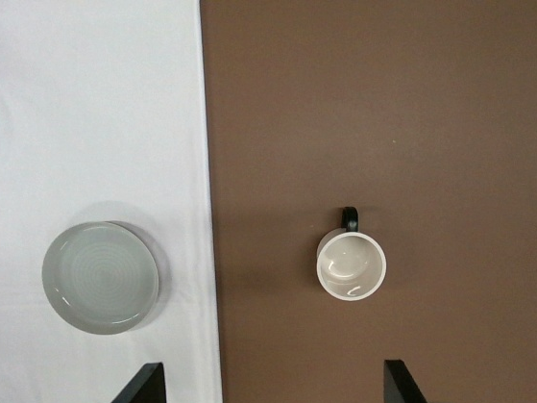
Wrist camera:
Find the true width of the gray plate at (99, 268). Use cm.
My estimate is 18.3 centimetres.

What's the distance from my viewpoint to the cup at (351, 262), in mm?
Roughly 586 millimetres.

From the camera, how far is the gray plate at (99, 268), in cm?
Depth: 58.8 centimetres.

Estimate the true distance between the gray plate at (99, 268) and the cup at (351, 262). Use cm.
My estimate is 39.9 centimetres.

